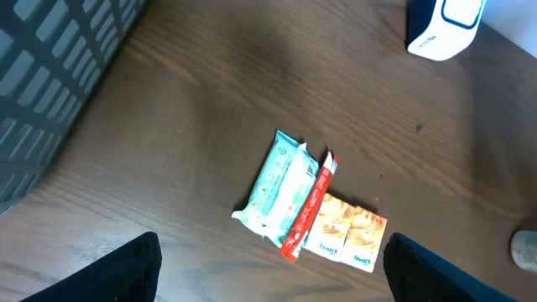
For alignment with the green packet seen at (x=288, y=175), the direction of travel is right.
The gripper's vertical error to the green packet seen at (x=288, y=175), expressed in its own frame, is 104 mm down.
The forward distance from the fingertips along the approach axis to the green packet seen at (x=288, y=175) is 220 mm.
